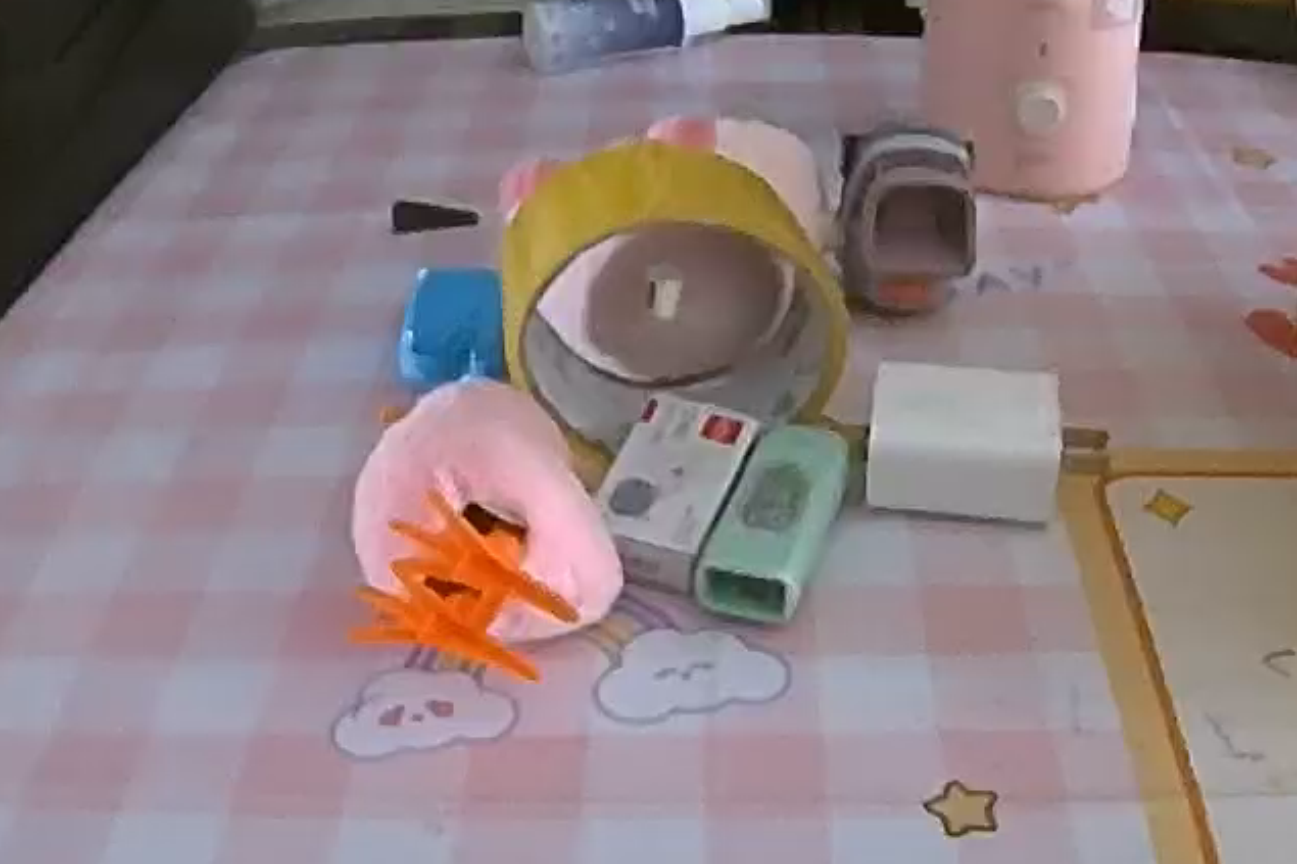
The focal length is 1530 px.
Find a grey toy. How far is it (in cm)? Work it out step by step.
Pixel: (905, 215)
Opposite edges: (905, 127), (905, 315)
Size in pixels = 315 - 127 = 188 px
Physical size ≈ 6.1 cm
Distance from the camera = focal length · physical size / size in pixels = 1530 · 6.1 / 188 = 49.6 cm
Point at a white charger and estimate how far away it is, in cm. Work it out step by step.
Pixel: (963, 444)
Opposite edges: (866, 437), (1062, 451)
Size in pixels = √((1062 - 866)² + (451 - 437)²) = 196 px
Physical size ≈ 5.2 cm
Distance from the camera = focal length · physical size / size in pixels = 1530 · 5.2 / 196 = 40.6 cm
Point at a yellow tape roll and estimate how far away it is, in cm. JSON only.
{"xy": [677, 297], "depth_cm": 40.6}
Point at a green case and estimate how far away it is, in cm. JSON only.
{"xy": [773, 521], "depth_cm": 37.9}
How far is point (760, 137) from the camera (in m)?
0.448
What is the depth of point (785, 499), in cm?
38.4
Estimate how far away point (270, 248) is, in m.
0.560
